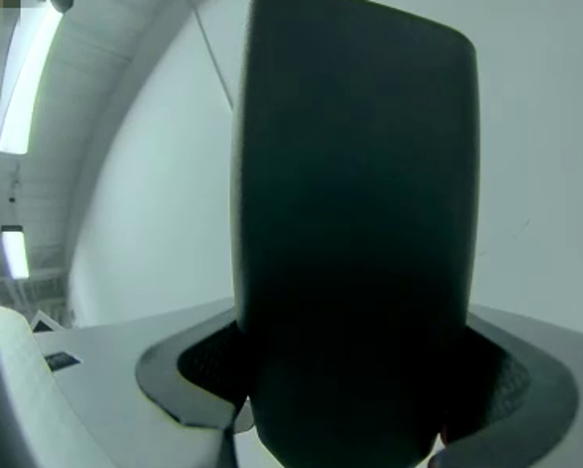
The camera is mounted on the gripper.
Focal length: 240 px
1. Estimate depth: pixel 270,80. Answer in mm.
61 mm
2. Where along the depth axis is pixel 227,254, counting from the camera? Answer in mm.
710 mm
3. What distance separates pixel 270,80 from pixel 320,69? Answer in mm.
16 mm
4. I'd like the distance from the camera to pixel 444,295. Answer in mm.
75 mm
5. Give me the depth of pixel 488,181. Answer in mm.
321 mm
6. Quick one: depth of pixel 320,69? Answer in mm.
59 mm
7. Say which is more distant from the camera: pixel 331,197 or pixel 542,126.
Pixel 542,126
